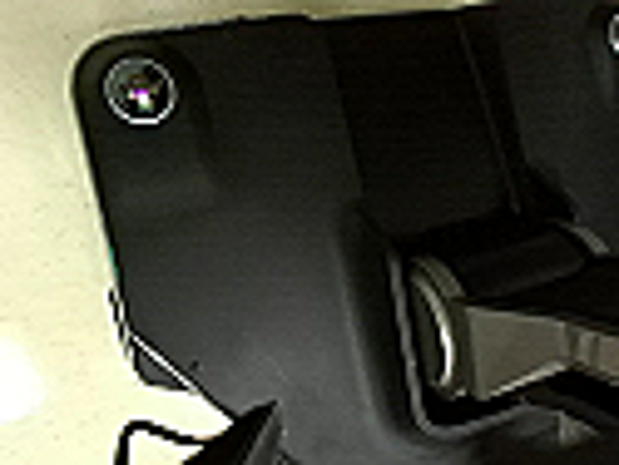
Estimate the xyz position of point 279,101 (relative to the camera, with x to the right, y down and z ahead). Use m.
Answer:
(-0.027, -0.122, 0.420)

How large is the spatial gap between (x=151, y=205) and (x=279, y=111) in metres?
0.14

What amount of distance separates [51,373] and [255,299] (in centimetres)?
41.2

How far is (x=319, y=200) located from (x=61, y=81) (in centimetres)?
43.0

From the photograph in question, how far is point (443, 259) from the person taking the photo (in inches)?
14.86

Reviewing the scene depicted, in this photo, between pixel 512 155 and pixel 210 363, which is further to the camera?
pixel 512 155

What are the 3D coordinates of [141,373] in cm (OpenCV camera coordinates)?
(-14.5, 12.2, 40.2)

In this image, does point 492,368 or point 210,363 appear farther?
point 210,363

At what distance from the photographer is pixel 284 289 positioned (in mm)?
409

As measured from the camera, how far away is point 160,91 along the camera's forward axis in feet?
1.27

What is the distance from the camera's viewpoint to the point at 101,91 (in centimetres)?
38.2

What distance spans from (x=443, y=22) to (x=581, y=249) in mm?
300

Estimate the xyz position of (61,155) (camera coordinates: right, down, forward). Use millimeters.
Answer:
(-330, -103, 632)

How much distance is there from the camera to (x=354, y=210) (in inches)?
16.67

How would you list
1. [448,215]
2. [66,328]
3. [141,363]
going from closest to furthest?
[141,363]
[448,215]
[66,328]

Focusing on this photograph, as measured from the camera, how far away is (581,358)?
0.814 feet

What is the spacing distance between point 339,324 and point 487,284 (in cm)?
13.6

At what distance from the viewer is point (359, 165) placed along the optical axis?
1.522ft

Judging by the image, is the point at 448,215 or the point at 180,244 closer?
the point at 180,244

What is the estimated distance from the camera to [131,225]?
15.43 inches

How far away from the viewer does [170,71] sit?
394 millimetres

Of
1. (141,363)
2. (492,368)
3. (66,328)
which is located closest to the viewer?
(492,368)
